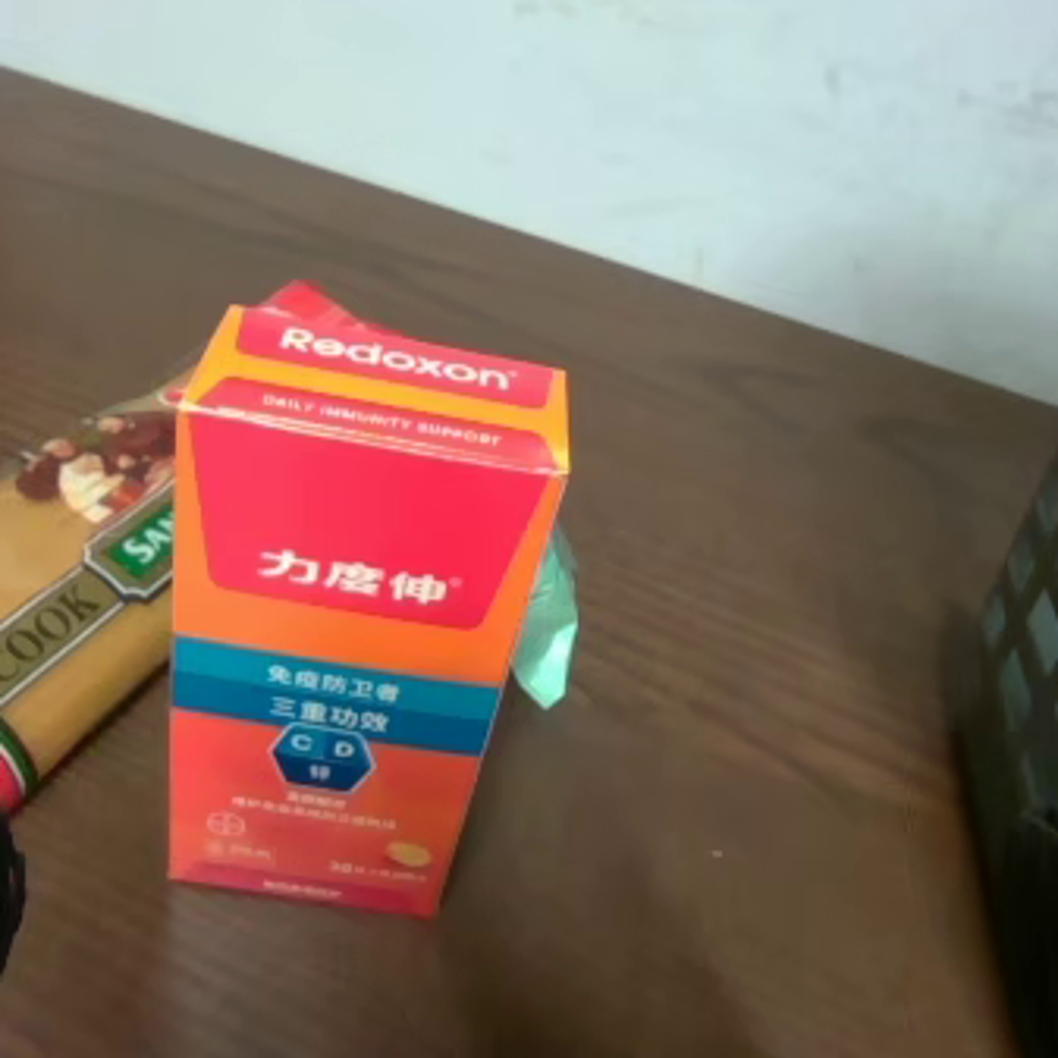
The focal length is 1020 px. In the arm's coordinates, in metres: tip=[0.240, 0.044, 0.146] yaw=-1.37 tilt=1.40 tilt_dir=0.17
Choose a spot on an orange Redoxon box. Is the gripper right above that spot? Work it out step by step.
Orange Redoxon box: pixel (372, 450)
Spot straight below the gripper: below the image
Offset right in the image ≈ -0.020 m
Offset up in the image ≈ 0.089 m
Image right, in the arm's axes = (cos(yaw), sin(yaw)) = (cos(-1.37), sin(-1.37)) = (0.199, -0.980)
Image up, in the arm's axes = (-sin(yaw), cos(yaw)) = (0.980, 0.199)
Move = offset right × image right + offset up × image up = -0.020 × (0.199, -0.980) + 0.089 × (0.980, 0.199) = (0.083, 0.037) m
New position = tip + move = (0.240, 0.044) + (0.083, 0.037) = (0.323, 0.081) m
Distance to move = √(0.083² + 0.037²) = 0.091 m
Lined up (within 0.02 m)? 0.091 ≥ 0.02, so no
